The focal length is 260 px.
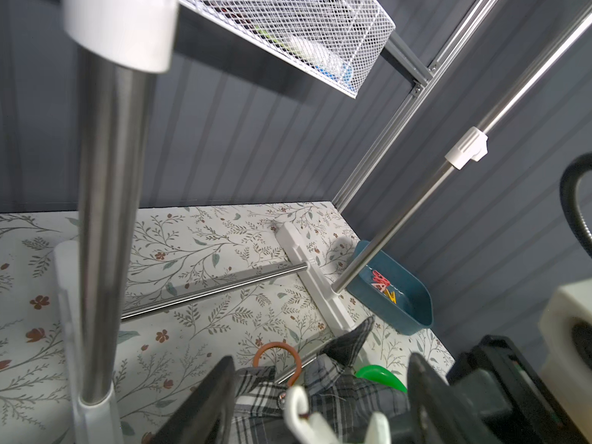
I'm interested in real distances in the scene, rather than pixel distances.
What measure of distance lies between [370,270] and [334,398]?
0.523 m

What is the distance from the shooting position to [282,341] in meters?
0.447

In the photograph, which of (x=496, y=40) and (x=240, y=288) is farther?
(x=496, y=40)

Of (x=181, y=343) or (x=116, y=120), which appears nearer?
(x=116, y=120)

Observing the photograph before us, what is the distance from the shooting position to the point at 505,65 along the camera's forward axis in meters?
0.552

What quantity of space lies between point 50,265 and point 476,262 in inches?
32.75

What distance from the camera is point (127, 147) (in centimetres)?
10.4

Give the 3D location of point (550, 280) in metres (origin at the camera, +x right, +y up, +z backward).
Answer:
(0.570, -0.123, -0.519)

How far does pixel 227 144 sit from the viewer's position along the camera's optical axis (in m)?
0.510

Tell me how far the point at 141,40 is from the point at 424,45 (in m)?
0.706

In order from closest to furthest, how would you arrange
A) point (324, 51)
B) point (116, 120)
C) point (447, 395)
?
1. point (447, 395)
2. point (116, 120)
3. point (324, 51)

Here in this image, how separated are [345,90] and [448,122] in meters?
0.423

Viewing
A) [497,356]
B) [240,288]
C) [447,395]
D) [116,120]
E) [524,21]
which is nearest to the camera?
[447,395]

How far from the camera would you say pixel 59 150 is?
0.379 m

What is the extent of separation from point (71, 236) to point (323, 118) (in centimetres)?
50.0

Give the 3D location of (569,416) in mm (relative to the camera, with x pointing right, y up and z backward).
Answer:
(128, -85, -107)

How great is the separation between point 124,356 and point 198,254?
0.185 metres

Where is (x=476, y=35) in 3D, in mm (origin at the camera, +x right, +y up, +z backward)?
(445, 430, -587)

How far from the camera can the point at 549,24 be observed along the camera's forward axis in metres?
0.494

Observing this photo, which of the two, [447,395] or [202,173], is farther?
[202,173]

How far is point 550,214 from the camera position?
1.676 ft

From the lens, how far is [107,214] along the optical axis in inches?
4.70

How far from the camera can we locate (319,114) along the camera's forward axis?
58.1 cm
